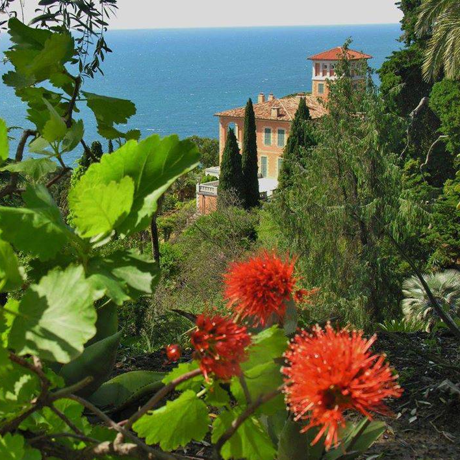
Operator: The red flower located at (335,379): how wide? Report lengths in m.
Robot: 0.115 m
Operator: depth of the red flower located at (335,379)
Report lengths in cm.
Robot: 95.3 cm
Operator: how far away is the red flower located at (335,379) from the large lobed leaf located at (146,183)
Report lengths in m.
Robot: 0.264 m
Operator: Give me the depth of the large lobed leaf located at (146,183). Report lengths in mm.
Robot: 957 mm
